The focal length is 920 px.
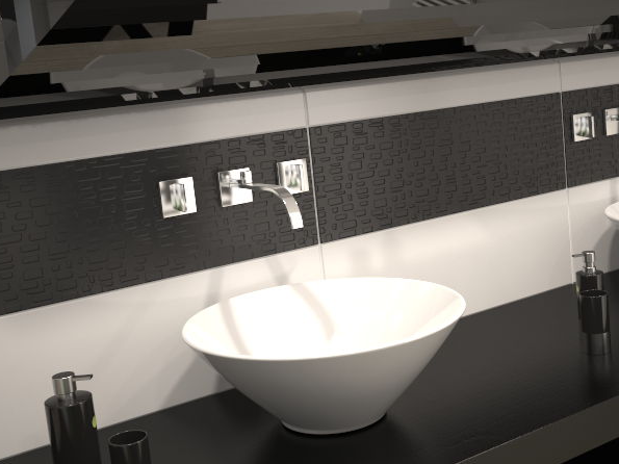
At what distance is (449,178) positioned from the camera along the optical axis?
2388 millimetres

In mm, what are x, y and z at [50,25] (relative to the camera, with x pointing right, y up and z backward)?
(-436, 348, -1555)

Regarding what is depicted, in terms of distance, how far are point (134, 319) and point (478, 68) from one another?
1.03 meters

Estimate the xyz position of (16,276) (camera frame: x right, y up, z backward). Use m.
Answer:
(-0.57, -0.09, -1.81)

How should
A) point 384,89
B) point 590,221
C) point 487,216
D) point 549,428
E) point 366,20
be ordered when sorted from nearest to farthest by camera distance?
point 549,428 → point 366,20 → point 384,89 → point 487,216 → point 590,221

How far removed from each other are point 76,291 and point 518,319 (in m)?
1.13

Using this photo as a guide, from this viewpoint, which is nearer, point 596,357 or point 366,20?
point 366,20

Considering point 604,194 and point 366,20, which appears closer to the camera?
point 366,20

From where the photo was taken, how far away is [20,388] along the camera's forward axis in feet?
6.02

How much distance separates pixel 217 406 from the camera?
1.99 metres

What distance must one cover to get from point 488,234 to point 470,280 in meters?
0.13

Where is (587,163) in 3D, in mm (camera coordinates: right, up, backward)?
(812, 199, -2667)

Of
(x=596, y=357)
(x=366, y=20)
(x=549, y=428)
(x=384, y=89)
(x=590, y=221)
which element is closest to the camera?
(x=549, y=428)

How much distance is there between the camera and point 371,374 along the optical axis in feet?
5.30

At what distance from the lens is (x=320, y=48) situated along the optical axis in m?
1.88

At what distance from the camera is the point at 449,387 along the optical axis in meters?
1.95

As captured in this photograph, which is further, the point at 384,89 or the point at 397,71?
the point at 384,89

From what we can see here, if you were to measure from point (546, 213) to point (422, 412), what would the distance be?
0.97 metres

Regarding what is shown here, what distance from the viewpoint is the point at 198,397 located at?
2052 mm

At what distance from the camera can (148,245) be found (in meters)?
1.95

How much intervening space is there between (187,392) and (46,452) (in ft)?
1.07

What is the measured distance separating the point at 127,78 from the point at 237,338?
596 mm

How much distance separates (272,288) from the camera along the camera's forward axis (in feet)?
6.81
